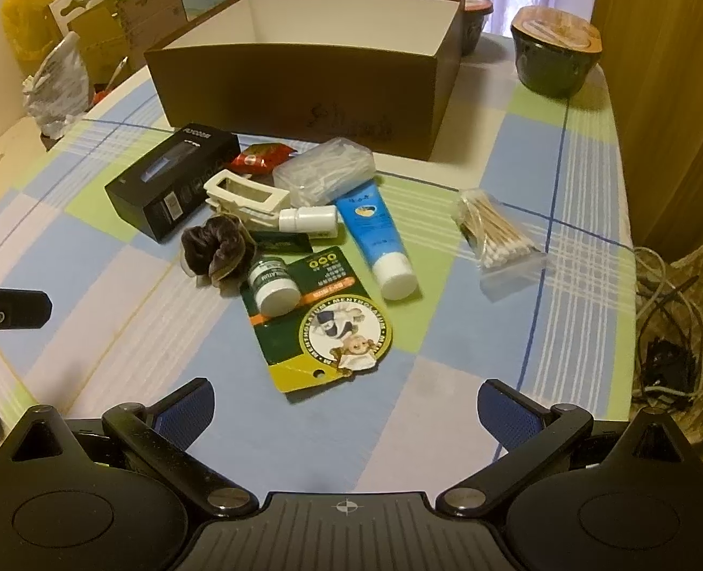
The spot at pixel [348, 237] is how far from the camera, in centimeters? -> Its depth is about 33.8 centimeters.
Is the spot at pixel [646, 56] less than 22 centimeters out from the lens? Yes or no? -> No.
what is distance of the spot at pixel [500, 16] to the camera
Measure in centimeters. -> The depth is 114.1 centimeters.
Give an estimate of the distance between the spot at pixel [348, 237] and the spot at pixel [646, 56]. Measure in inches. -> About 25.3 inches apart.
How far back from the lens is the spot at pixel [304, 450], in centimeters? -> 23.7 centimeters.
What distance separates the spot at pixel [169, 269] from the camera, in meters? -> About 0.328 meters.
